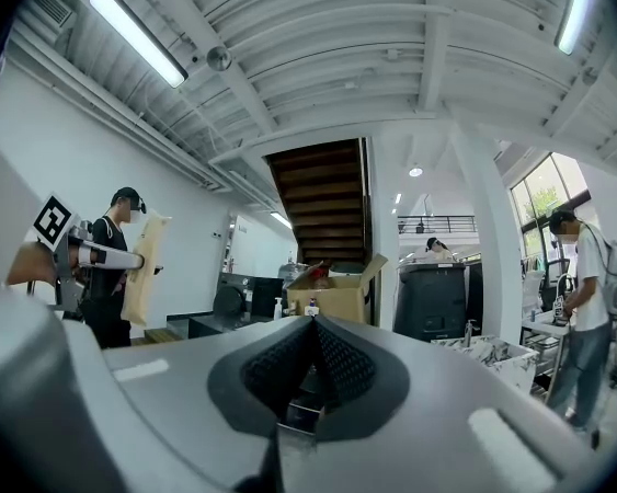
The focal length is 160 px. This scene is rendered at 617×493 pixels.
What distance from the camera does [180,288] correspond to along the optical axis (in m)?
2.240

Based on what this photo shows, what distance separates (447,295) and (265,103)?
2.529 m

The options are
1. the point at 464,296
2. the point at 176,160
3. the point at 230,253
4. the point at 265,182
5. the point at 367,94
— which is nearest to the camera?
the point at 464,296

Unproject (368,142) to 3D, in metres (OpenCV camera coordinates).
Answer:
(0.710, -1.231, 1.691)

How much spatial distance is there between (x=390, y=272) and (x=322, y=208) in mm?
1563

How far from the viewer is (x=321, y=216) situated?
2.697 m

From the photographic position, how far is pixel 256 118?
1443 mm

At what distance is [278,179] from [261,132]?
2.370ft

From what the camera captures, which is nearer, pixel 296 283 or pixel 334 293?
pixel 334 293

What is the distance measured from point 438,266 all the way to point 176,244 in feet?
10.688

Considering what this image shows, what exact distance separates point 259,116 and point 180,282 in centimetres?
256.5

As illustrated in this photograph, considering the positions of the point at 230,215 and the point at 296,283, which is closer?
the point at 296,283

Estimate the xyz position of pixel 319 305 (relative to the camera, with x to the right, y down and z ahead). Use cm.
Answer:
(7.2, 40.0, 109.7)

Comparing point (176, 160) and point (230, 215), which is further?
point (230, 215)

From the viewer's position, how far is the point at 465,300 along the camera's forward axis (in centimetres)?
101.1

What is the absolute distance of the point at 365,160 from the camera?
6.962ft

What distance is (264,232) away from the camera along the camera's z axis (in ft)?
13.361

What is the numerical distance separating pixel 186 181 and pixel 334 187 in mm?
2393

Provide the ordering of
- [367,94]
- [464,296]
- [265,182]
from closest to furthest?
[464,296] → [367,94] → [265,182]

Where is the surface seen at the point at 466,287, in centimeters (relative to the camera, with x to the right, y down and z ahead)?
(131.1, 36.3, 104.1)

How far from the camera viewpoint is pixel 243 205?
3.470 meters

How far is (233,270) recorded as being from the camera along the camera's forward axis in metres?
3.197

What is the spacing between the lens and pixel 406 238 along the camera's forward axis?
4917 mm
